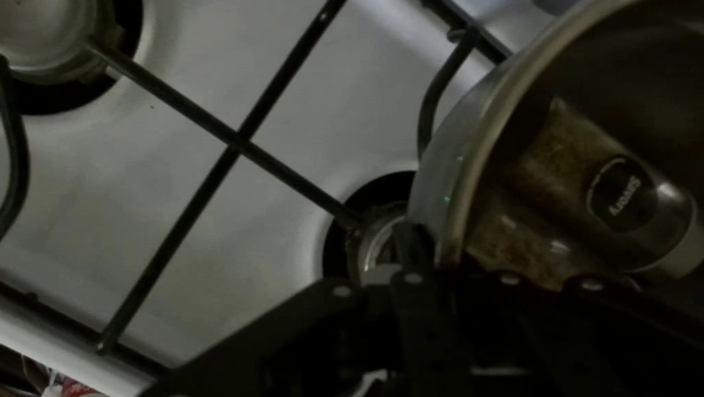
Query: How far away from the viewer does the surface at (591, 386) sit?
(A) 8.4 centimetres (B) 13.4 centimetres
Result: (A) 8.4 centimetres
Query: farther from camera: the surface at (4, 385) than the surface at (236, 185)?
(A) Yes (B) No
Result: (A) Yes
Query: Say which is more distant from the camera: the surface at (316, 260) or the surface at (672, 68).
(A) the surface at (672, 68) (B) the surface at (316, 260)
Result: (B) the surface at (316, 260)
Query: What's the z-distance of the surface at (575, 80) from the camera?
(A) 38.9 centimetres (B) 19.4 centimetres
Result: (B) 19.4 centimetres
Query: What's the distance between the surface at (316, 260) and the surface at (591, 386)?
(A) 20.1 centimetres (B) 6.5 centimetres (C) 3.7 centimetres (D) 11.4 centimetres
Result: (A) 20.1 centimetres
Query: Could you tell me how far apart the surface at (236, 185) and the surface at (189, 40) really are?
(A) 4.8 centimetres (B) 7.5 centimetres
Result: (B) 7.5 centimetres
